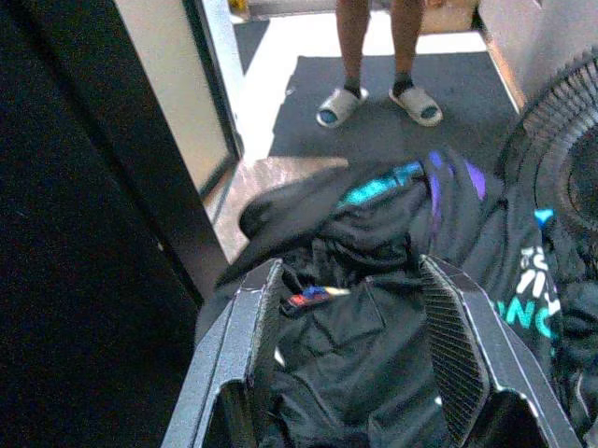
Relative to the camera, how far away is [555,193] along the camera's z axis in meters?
0.502

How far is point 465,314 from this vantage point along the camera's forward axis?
0.266 feet

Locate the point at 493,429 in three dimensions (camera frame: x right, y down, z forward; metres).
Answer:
(0.037, 0.039, 0.071)

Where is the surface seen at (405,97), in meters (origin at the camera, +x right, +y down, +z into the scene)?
(0.342, -0.412, 1.235)

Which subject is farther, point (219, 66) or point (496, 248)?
point (219, 66)

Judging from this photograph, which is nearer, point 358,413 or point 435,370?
point 435,370

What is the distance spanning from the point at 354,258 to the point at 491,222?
0.116 metres

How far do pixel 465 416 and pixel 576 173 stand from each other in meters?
0.531

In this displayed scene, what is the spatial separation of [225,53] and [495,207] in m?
0.947

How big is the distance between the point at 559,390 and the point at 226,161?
1024 mm

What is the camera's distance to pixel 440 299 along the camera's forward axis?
9.5 cm

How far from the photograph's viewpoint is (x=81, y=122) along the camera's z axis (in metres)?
0.266

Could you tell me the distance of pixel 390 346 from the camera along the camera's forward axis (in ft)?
0.967

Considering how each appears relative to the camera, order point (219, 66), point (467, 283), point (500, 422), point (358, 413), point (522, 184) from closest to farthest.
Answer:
1. point (500, 422)
2. point (467, 283)
3. point (358, 413)
4. point (522, 184)
5. point (219, 66)

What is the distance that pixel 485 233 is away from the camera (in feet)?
1.000

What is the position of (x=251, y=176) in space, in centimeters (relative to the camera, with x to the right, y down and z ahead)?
(-14.7, -13.8, 112.9)

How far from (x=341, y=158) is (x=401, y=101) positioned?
322 mm

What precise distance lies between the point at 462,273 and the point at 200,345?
6.5cm

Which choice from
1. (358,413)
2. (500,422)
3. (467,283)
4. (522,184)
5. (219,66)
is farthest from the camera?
(219,66)

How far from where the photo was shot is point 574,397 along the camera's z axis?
0.254m

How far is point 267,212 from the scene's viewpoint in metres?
0.353

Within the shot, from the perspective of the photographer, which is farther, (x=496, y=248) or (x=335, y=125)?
(x=335, y=125)

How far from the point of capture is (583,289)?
0.942 feet
